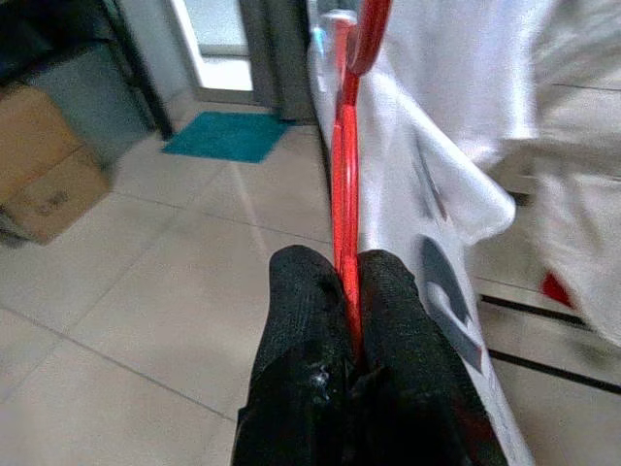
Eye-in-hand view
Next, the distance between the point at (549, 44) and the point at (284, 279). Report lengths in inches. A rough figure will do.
16 inches
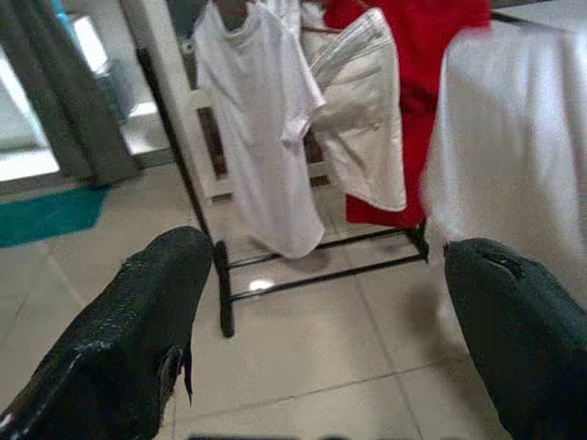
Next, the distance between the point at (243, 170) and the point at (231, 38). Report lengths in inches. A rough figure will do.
13 inches
